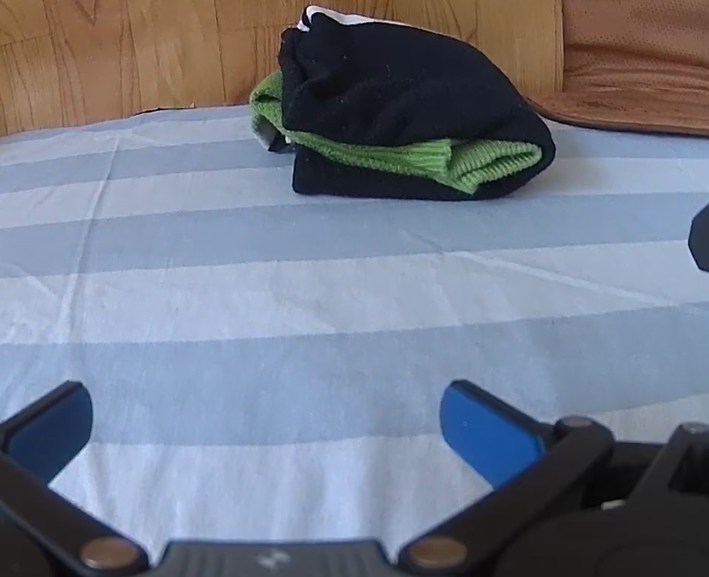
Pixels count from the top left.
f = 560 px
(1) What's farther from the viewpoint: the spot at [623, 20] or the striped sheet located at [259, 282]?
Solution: That would be the spot at [623, 20].
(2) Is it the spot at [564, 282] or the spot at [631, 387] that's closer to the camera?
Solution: The spot at [631, 387] is closer to the camera.
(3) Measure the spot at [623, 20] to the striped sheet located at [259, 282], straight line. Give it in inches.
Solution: 20.7 inches or so.
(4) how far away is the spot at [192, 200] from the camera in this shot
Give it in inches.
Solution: Estimated at 15.0 inches.
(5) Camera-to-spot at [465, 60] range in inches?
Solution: Depth: 15.1 inches.
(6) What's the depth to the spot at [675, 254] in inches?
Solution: Depth: 13.1 inches.
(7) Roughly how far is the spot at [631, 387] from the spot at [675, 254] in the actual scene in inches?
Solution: Estimated: 5.3 inches.
